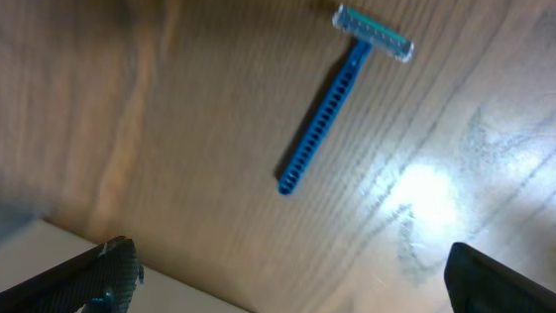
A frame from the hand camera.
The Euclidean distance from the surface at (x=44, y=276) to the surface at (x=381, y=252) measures 20.1 centimeters.
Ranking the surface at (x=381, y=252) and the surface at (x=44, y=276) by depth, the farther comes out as the surface at (x=381, y=252).
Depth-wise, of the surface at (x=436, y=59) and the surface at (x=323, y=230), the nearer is the surface at (x=436, y=59).
